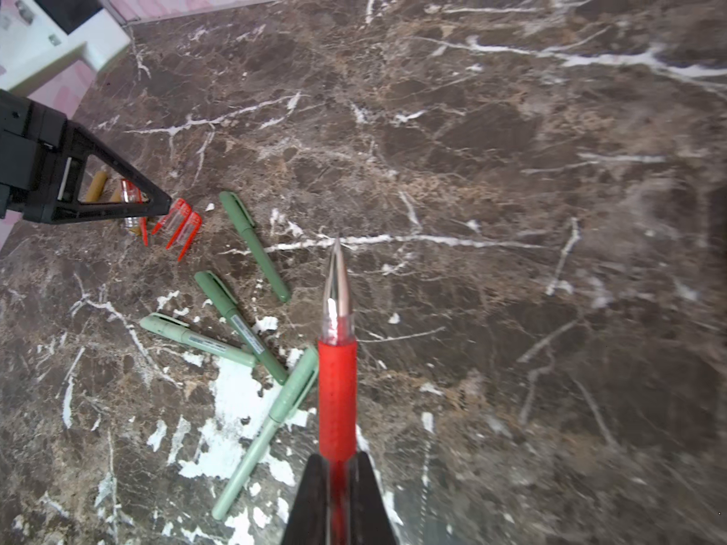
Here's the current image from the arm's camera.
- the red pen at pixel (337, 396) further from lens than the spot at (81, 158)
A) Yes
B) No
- B)
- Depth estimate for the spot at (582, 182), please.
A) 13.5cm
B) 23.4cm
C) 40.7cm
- B)
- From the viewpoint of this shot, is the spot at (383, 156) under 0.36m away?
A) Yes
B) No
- A)
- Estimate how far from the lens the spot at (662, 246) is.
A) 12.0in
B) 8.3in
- B)
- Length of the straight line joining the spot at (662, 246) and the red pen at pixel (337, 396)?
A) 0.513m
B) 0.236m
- B)
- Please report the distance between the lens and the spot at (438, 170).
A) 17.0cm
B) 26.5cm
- B)
